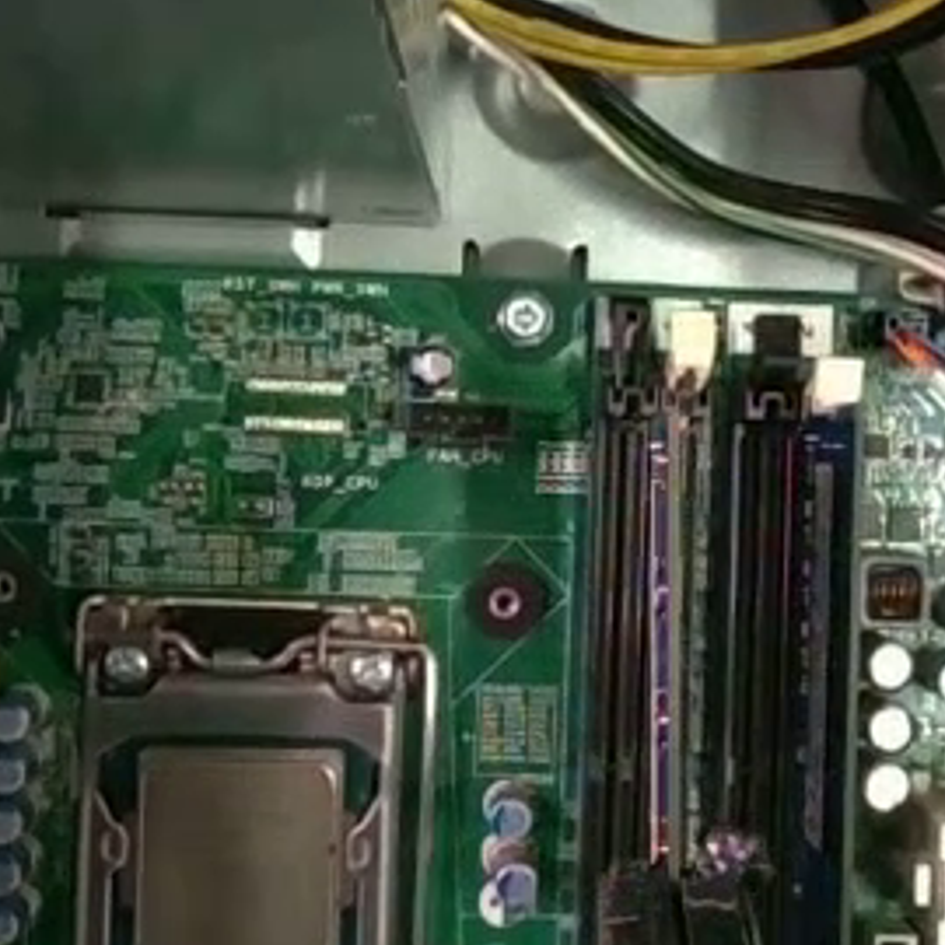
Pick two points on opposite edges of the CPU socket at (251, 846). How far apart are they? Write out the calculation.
Actual span ≈ 4.6 cm
Opposite edges: (81, 836), (399, 855)
Apparent span = √((399 − 81)² + (855 − 836)²) = 319 px
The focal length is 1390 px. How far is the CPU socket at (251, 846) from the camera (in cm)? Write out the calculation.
Depth = focal length × actual span / apparent span = 1390 × 4.6 / 319 = 20.0 cm
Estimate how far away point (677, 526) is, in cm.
20.8
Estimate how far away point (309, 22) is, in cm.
11.1
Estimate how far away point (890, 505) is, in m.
0.218
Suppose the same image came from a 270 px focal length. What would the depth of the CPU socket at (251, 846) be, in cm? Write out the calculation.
Depth = focal length × actual span / apparent span = 270 × 4.6 / 319 = 3.9 cm
